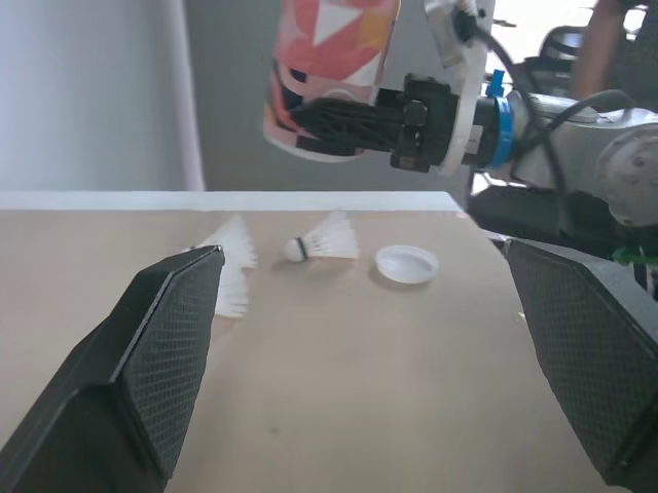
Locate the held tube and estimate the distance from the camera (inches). <335, 46>, 10.2 inches
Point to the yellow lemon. I can't spot any yellow lemon.
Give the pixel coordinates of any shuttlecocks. <320, 241>
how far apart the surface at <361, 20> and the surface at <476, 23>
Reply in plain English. That's roughly 2.7 inches.
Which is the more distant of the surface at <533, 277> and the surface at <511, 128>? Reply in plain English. The surface at <511, 128> is the farther one.
